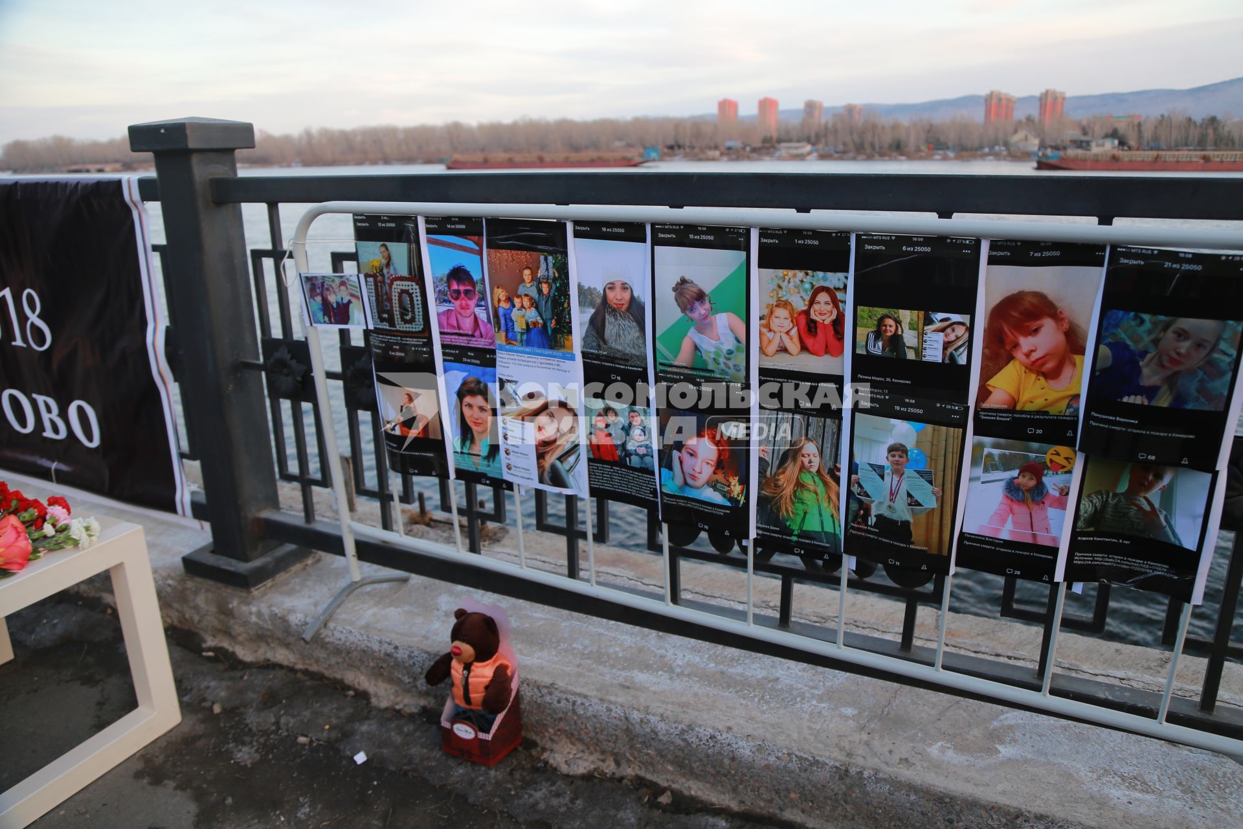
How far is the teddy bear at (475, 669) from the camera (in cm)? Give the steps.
Edge pixels: (498, 623), (457, 710)
True size ≈ 29.9 cm
Apparent size = √((498 − 457)² + (710 − 623)²) = 96 px
Focal length ≈ 840 px
Distance = focal length × true size ÷ apparent size = 840 × 29.9 ÷ 96 = 261.6 cm
